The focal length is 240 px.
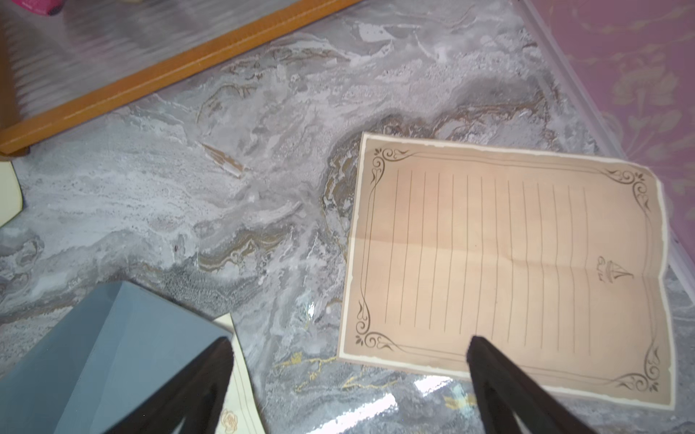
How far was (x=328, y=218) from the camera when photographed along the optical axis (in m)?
0.218

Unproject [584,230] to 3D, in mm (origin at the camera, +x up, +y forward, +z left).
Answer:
(-14, 206, -201)

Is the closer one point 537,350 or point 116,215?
point 537,350

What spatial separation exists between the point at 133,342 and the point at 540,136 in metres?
0.399

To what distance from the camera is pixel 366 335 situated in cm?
20.2

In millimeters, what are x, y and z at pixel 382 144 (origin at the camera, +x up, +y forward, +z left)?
(59, 227, -32)

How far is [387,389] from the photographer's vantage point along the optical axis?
0.639 ft

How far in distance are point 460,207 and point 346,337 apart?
0.143 m

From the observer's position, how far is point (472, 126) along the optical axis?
0.226m

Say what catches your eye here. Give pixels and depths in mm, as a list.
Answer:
- tan lined letter paper (508, 263): 205 mm

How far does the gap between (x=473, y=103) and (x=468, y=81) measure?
0.070 ft

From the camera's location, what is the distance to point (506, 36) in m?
0.238

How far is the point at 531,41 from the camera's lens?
0.237 metres

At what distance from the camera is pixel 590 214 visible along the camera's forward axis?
0.208 meters

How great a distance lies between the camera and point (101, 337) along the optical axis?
0.692 ft

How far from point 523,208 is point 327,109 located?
0.641ft

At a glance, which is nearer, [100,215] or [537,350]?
[537,350]

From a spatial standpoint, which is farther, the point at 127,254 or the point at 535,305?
the point at 127,254
